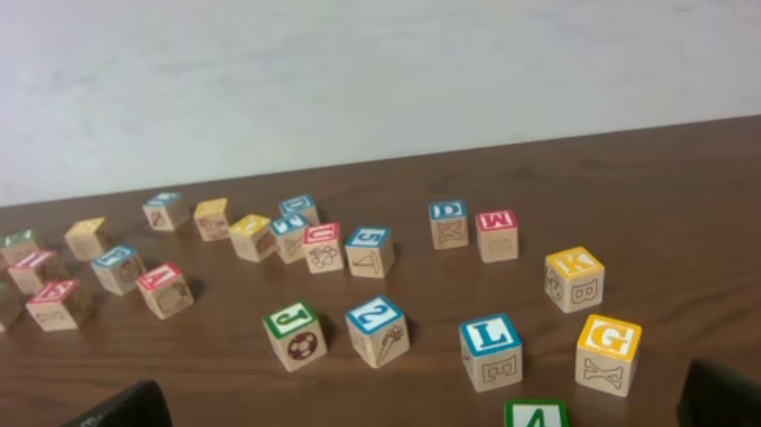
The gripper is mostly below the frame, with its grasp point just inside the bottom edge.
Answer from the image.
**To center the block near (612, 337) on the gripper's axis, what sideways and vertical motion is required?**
Right by 11.3 centimetres / down by 10.2 centimetres.

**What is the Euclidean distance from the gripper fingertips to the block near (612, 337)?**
Approximately 22.5 centimetres.

